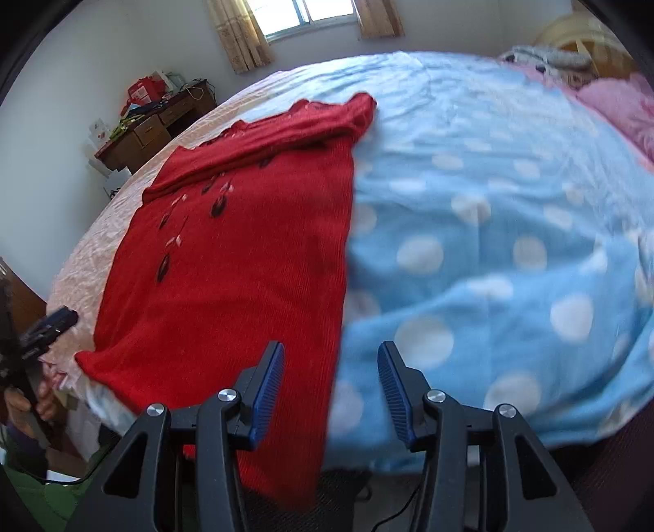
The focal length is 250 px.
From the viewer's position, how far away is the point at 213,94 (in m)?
1.796

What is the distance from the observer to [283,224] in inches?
7.53

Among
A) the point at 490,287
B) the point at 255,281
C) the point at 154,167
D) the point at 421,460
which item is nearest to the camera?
the point at 421,460

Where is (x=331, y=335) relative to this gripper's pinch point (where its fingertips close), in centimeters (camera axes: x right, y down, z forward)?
(0.1, -0.6, 0.8)

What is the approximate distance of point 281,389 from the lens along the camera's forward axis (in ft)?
0.409

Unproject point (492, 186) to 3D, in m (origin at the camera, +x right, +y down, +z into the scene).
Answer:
(0.134, -0.077, 0.163)

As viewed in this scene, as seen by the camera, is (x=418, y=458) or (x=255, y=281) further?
(x=255, y=281)

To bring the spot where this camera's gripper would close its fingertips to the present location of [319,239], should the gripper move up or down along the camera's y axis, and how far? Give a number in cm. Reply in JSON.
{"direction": "up", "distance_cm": 6.6}

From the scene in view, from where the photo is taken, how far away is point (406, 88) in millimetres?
364

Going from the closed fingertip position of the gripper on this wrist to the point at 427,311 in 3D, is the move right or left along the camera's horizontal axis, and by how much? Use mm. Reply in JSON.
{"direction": "right", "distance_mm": 53}

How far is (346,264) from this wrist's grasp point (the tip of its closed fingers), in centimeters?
5.8

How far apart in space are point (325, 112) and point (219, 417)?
359 mm

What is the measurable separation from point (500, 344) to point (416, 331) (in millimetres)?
47

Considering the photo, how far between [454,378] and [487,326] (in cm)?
3.4

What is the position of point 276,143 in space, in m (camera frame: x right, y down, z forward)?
(-0.062, -0.163, 0.262)

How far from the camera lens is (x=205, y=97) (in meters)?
1.708

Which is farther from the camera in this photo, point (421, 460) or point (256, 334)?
point (256, 334)

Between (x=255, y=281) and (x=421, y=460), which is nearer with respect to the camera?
(x=421, y=460)

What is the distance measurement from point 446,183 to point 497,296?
0.346ft

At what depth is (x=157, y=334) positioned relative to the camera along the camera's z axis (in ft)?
0.568

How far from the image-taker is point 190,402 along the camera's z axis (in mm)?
135

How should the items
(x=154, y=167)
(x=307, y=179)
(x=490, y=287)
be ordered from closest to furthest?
(x=490, y=287), (x=307, y=179), (x=154, y=167)

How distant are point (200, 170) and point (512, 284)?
37.1 cm

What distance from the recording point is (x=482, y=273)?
12.9 cm

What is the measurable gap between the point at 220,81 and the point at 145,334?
8.685 ft

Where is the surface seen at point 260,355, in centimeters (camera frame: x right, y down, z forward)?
(-4.1, 4.4, 14.1)

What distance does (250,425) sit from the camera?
6.7cm
